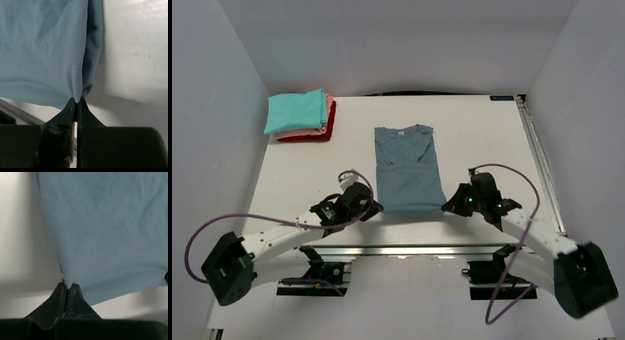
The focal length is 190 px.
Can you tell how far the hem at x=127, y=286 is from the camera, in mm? Approx. 271 mm
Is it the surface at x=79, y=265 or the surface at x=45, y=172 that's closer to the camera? The surface at x=45, y=172
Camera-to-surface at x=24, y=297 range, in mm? Approx. 205 mm
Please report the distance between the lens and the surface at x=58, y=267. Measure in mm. Approx. 220 mm
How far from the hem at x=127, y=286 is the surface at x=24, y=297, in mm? Approx. 147 mm
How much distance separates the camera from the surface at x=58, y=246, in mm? Approx. 202 mm
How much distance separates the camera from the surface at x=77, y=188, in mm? Approx. 204 mm
